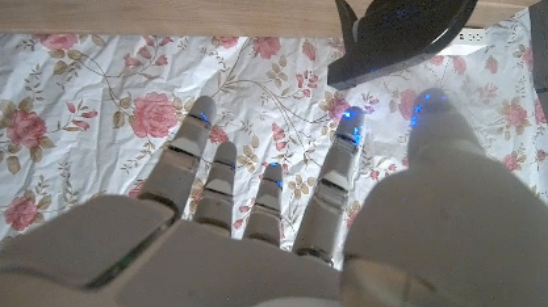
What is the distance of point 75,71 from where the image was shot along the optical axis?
546mm

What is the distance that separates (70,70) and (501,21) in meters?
0.982

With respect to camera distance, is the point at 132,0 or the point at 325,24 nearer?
the point at 132,0

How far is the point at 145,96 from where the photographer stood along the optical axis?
1.866 feet

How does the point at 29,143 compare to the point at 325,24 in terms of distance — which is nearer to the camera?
the point at 29,143

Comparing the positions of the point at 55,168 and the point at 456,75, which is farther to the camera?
the point at 456,75

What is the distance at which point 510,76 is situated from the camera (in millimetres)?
793

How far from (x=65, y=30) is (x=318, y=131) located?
0.476 metres

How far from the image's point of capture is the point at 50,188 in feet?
1.698

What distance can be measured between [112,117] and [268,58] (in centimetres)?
31.8

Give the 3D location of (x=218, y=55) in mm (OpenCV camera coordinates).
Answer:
(-108, -180, 617)

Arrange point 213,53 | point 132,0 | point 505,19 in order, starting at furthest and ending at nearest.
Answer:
point 505,19
point 213,53
point 132,0

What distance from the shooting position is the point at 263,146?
610 millimetres

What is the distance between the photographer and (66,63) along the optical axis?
1.782 feet

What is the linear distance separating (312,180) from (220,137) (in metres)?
0.209

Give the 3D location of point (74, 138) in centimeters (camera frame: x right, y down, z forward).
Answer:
(-33.7, -2.1, 53.5)

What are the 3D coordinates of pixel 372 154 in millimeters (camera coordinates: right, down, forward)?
(227, 3, 653)

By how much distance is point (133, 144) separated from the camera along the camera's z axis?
21.82 inches

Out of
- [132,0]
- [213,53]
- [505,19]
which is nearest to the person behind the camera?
[132,0]

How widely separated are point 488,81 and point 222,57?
747mm

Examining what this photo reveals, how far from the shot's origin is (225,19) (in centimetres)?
55.3

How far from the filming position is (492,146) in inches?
31.30

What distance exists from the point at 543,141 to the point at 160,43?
3.362ft
